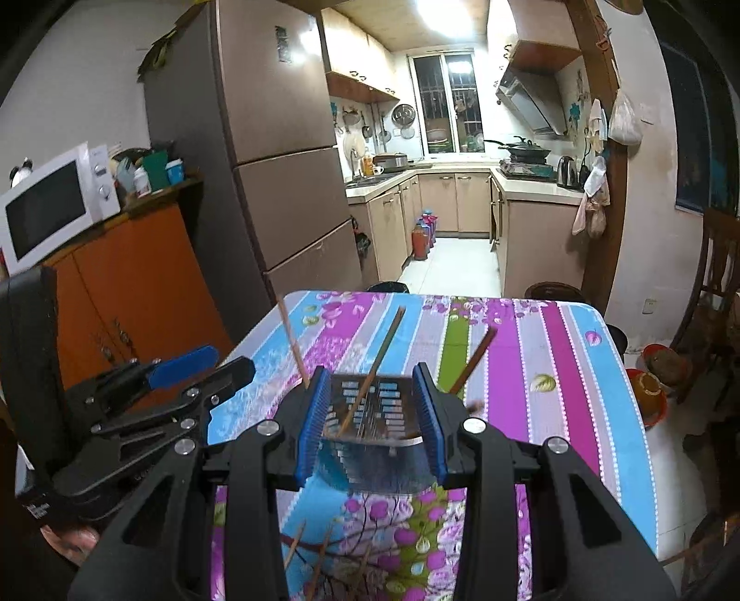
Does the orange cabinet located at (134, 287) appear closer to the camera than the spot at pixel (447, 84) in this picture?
Yes.
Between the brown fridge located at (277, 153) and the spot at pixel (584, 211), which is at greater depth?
The spot at pixel (584, 211).
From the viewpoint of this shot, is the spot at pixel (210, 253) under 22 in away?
No.
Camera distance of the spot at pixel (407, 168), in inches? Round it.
Roughly 112 in.
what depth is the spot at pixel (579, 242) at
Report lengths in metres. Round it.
Roughly 1.26 m.
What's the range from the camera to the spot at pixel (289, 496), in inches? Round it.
Roughly 11 in.
